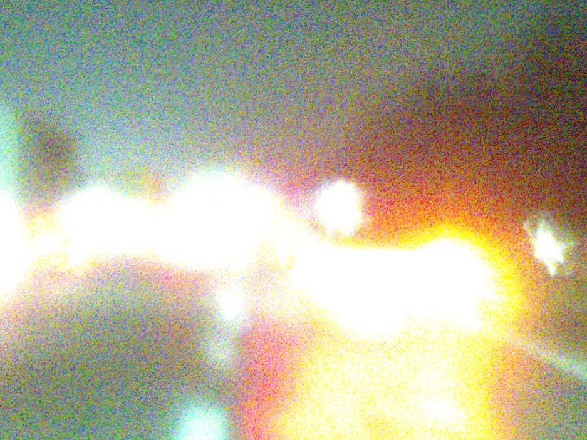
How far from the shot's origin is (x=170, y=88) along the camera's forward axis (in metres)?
23.9

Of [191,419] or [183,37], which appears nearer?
[191,419]

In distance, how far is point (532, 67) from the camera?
2387 centimetres

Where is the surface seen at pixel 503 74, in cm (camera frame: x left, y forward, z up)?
(-235, 2392, 161)

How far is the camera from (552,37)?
2387 cm

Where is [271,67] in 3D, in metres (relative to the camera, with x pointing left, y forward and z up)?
(0.24, 23.91, 1.69)

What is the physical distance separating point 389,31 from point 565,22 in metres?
1.96

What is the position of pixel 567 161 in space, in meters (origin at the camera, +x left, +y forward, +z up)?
(-3.08, 24.09, 0.66)

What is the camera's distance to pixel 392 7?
23843mm

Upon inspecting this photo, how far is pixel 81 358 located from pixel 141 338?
71cm

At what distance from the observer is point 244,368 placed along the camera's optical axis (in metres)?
24.0

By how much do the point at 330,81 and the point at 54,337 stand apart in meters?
4.18

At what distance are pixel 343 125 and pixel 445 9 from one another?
5.63ft

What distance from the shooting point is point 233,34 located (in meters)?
23.8

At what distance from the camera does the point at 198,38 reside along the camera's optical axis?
2395cm

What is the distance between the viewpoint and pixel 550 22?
78.2 feet

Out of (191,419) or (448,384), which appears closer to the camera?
(191,419)

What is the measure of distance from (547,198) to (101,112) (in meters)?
5.09

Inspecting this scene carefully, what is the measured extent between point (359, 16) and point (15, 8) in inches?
150

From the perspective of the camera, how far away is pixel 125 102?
2393cm
